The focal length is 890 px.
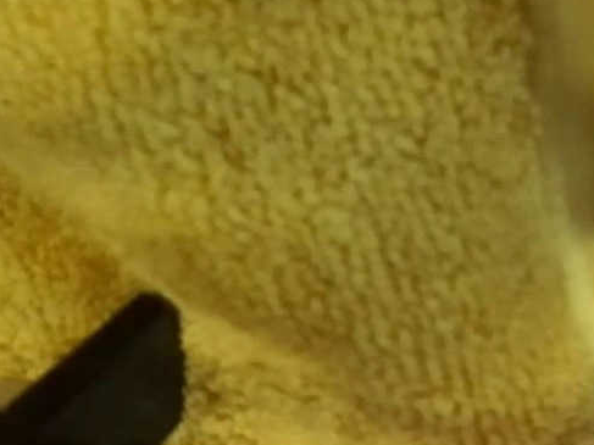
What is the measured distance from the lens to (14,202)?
0.156m

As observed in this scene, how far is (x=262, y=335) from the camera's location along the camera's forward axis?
0.539 feet

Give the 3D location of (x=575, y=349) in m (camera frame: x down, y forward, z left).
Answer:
(0.022, 0.163, -0.049)

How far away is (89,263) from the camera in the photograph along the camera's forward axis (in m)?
0.162

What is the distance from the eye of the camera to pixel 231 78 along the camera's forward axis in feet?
0.477

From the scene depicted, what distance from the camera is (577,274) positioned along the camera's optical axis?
15.9cm

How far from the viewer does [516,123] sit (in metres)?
0.150

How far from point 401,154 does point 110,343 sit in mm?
58

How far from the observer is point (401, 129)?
148 mm

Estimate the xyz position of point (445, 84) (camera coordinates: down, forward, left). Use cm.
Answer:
(-2.2, 14.6, -2.4)

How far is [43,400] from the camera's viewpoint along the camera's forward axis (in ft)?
0.356

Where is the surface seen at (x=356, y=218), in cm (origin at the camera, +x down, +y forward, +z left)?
(-0.1, 15.4, -1.0)

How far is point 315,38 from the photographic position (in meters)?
0.144

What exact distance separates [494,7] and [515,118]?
0.74 inches
